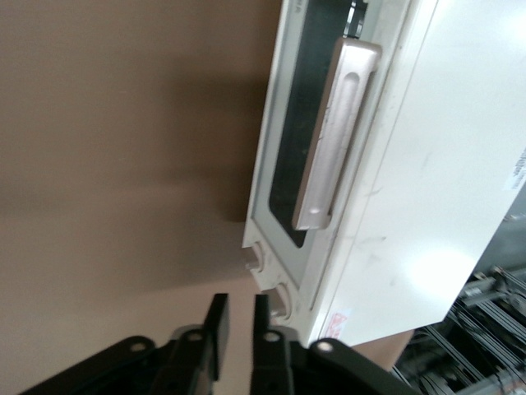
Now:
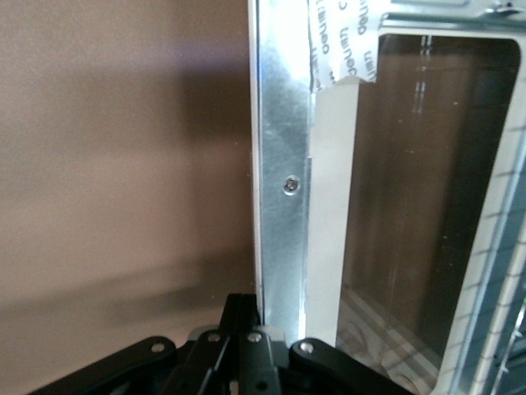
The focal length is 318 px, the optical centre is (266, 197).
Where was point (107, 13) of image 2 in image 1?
out of view
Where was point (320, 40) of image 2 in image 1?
out of view
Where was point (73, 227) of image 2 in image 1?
[18, 16]
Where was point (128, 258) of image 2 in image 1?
[49, 46]
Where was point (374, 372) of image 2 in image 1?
on the gripper
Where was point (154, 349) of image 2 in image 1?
on the gripper
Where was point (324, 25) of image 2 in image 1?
out of view
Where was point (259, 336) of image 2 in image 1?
on the gripper
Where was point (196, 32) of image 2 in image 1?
out of view
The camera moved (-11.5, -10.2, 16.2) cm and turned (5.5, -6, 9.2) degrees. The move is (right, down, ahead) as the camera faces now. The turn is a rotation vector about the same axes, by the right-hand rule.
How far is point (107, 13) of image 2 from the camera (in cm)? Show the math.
Same point in image 1: out of view, so can't triangulate
Estimated depth ≈ 10.9 cm
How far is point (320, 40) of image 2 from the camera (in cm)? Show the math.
Same point in image 1: out of view, so can't triangulate
Estimated depth ≈ 9.7 cm
